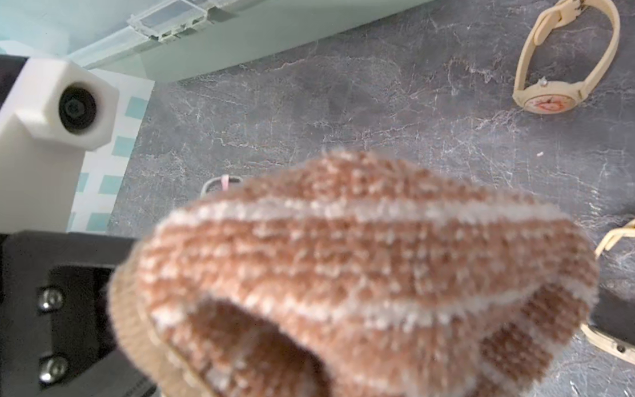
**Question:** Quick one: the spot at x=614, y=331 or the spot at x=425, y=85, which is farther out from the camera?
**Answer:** The spot at x=425, y=85

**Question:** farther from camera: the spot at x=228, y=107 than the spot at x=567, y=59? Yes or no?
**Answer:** Yes

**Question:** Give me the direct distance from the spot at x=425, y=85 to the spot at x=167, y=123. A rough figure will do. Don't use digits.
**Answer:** Forty-three centimetres

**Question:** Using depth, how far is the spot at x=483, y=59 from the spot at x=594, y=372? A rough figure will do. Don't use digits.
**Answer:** Twenty-one centimetres

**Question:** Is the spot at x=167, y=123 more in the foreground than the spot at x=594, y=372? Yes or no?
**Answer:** No

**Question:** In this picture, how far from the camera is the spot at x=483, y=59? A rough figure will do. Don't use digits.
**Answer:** Twenty-eight centimetres

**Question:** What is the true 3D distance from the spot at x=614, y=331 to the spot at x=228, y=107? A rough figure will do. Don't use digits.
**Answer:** Forty-four centimetres

